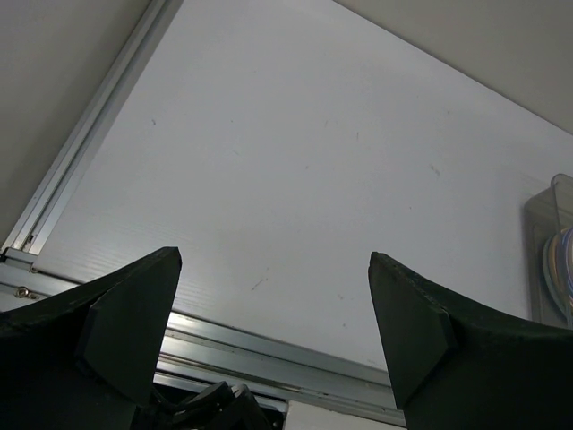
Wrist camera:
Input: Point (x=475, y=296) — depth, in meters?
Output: Approx. 0.611 m
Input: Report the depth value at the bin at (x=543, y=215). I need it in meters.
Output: Approx. 0.749 m
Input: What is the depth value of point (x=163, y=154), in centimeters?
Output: Approx. 49.8 cm
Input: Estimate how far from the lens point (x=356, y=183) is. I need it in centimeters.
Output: Approx. 60.0 cm
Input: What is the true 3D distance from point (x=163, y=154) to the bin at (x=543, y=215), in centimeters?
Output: Approx. 77.3 cm
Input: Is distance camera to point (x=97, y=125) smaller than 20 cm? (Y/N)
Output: N
